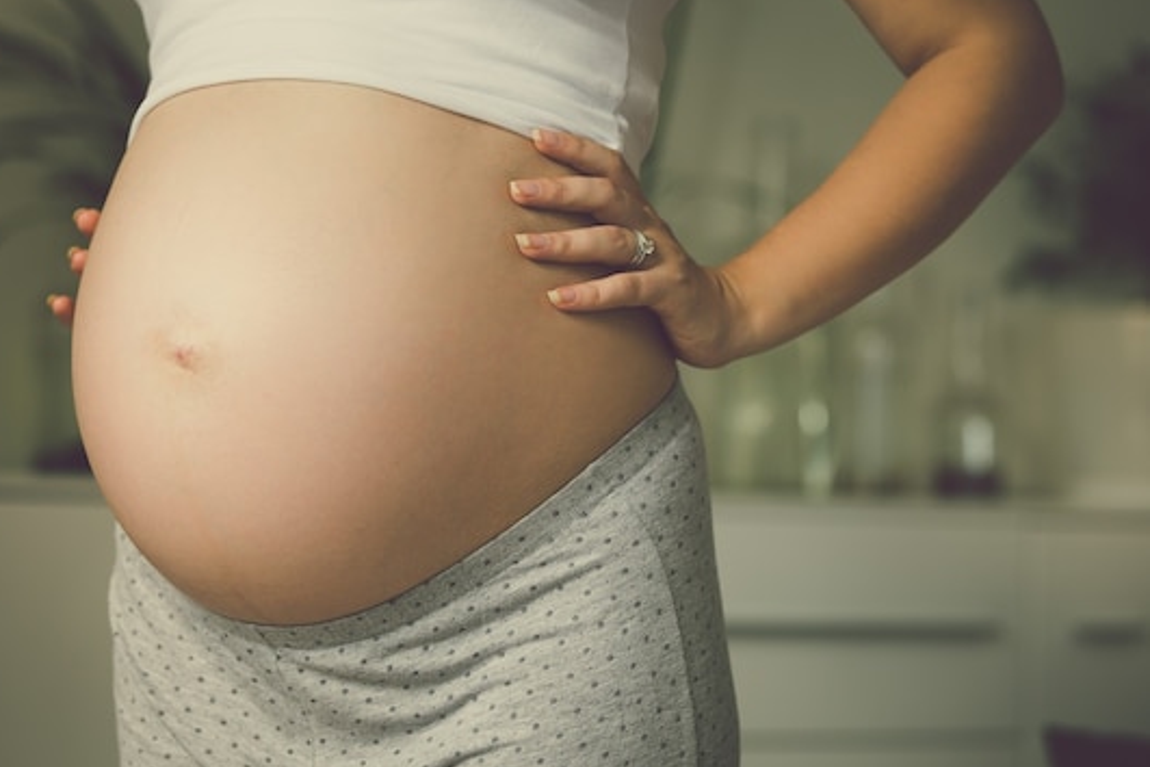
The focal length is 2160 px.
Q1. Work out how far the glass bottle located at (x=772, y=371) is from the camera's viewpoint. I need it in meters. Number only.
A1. 2.06

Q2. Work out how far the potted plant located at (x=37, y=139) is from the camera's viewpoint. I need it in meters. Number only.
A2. 2.07

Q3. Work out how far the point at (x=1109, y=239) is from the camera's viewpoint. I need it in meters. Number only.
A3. 2.17

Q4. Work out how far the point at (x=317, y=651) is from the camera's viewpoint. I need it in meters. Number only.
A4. 0.81

